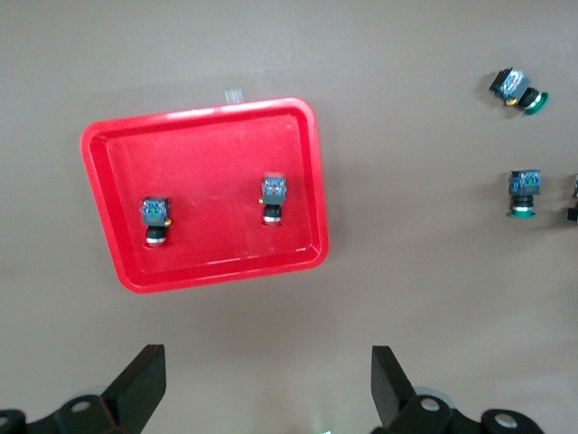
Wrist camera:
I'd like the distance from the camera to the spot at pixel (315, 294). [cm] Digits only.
60.6
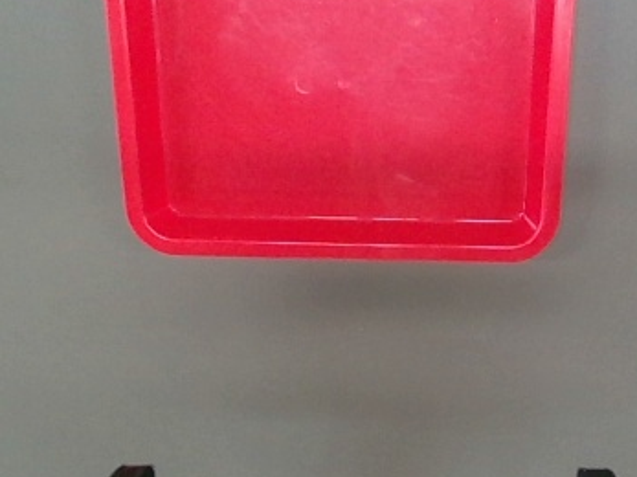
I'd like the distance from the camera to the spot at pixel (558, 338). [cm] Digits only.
57.7
